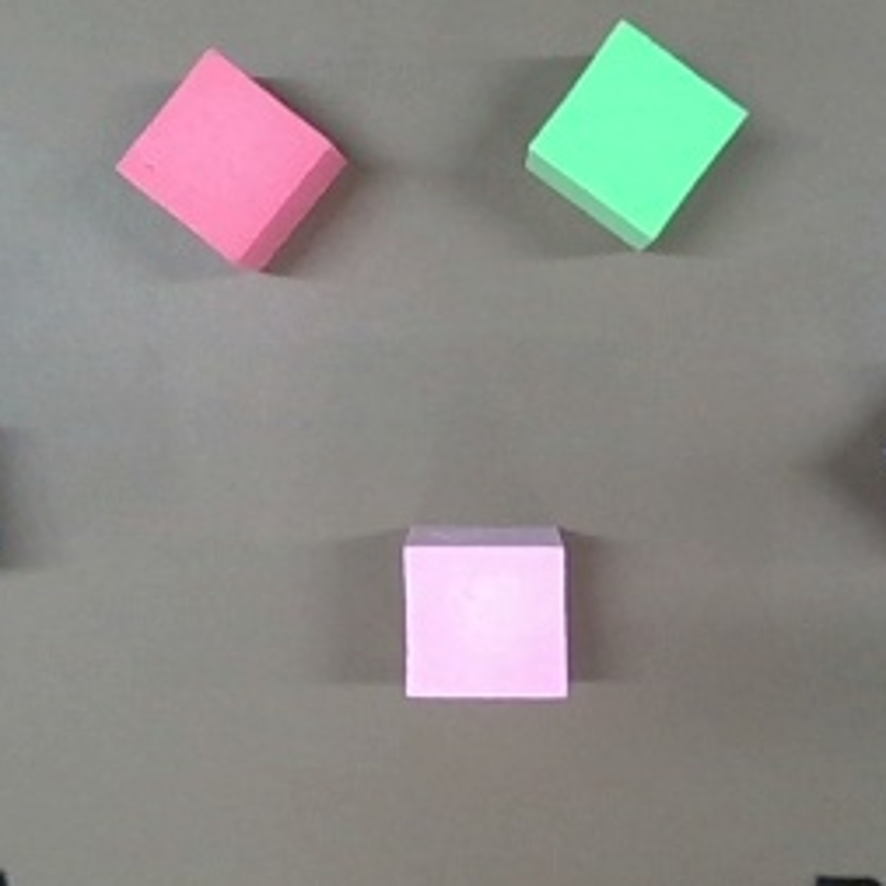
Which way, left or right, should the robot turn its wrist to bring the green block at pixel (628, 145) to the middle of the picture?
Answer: Right.
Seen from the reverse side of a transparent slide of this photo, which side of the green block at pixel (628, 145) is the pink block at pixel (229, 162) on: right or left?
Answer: Right.
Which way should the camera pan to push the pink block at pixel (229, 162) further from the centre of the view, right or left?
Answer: Right.
